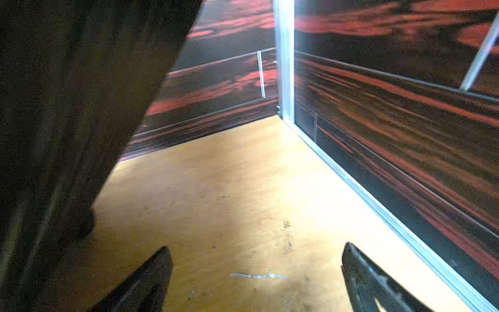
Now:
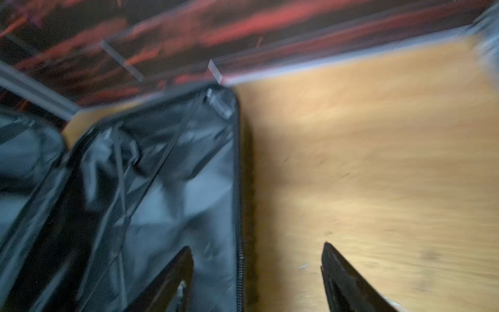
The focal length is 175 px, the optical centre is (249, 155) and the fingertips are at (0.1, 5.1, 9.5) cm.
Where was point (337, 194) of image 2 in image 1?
[217, 214]
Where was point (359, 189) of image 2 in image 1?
[234, 202]
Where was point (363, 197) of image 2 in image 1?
[239, 206]
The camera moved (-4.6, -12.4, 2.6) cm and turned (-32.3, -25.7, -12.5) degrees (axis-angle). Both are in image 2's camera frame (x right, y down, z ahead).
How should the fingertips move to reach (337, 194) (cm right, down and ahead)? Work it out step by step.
Match in image 1: (217, 214)
Lens distortion: small
With the camera's turn undone = (217, 214) rotated by (32.3, 25.7, 12.5) degrees = (298, 112)
Parallax in y = 112 - 194 = -82 px
Pixels from centre = 112 - 155 = -43 px
Depth = (focal length * move down - pixels from centre * move ahead) / parallax = (175 * (-12.4) - (-43) * 2.6) / (-82) = (-2170 - (-111.8)) / (-82) = -2058.2 / (-82) = 25.1 cm
Right of the camera ~ 12.7 cm
Down from the camera ~ 5.2 cm
Offset = (right, down, depth) - fingertips = (12.7, 5.2, 25.1) - (0.1, 5.1, 9.5) = (12.6, 0.1, 15.6) cm
Would closing now pinch that exact spot? no
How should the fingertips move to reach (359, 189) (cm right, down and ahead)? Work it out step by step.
Match in image 1: (234, 202)
Lens distortion: small
With the camera's turn undone = (234, 202) rotated by (32.3, 25.7, 12.5) degrees = (318, 104)
Parallax in y = 104 - 189 = -85 px
Pixels from centre = 104 - 155 = -51 px
Depth = (focal length * move down - pixels from centre * move ahead) / parallax = (175 * (-12.4) - (-51) * 2.6) / (-85) = (-2170 - (-132.6)) / (-85) = -2037.4 / (-85) = 24.0 cm
Right of the camera ~ 15.1 cm
Down from the camera ~ 4.4 cm
Offset = (right, down, depth) - fingertips = (15.1, 4.4, 24.0) - (0.1, 5.1, 9.5) = (15.0, -0.7, 14.5) cm
Would closing now pinch that exact spot? no
